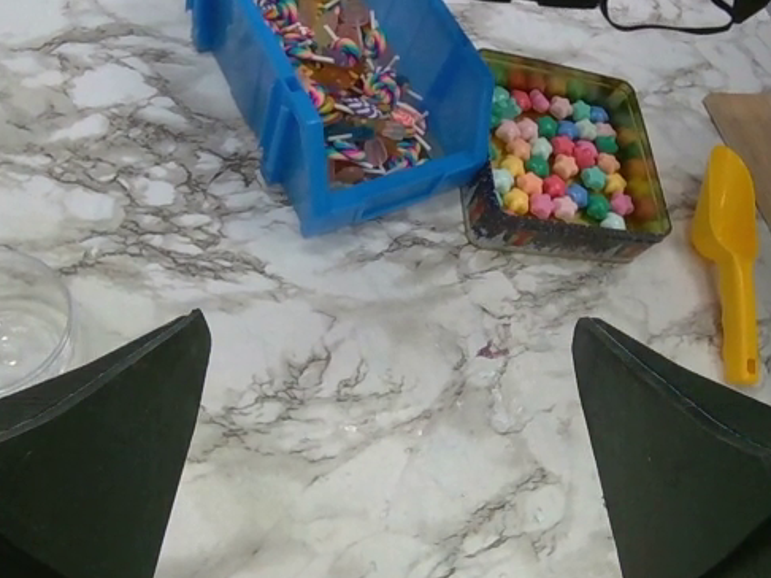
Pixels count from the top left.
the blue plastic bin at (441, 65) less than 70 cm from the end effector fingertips yep
